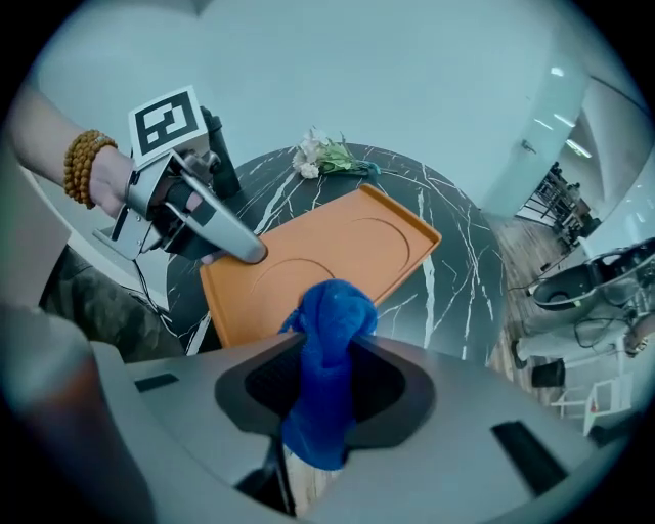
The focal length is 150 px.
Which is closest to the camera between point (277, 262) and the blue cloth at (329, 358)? The blue cloth at (329, 358).
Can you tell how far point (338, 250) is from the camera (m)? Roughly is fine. 0.16 metres.
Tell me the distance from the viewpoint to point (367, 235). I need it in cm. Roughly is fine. 17 centimetres.
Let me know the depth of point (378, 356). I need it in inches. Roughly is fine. 3 inches.
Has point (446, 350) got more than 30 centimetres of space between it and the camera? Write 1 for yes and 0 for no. 0
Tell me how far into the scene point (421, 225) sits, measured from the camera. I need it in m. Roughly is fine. 0.17 metres.
